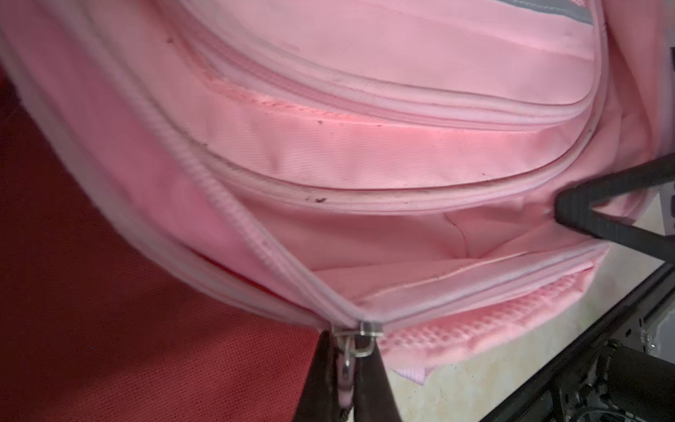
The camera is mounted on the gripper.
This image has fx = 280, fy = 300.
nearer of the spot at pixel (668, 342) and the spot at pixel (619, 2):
the spot at pixel (619, 2)
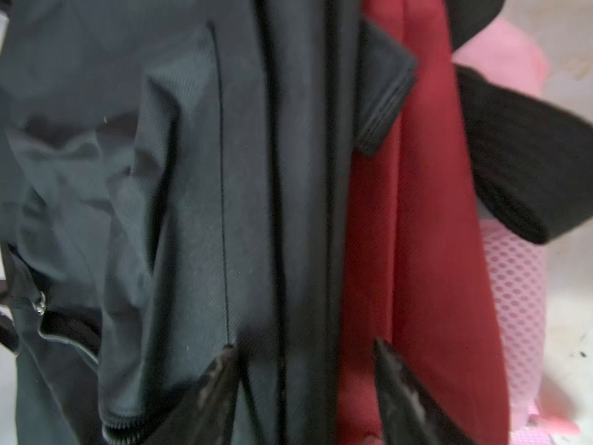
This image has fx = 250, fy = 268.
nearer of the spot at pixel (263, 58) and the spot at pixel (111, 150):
the spot at pixel (263, 58)
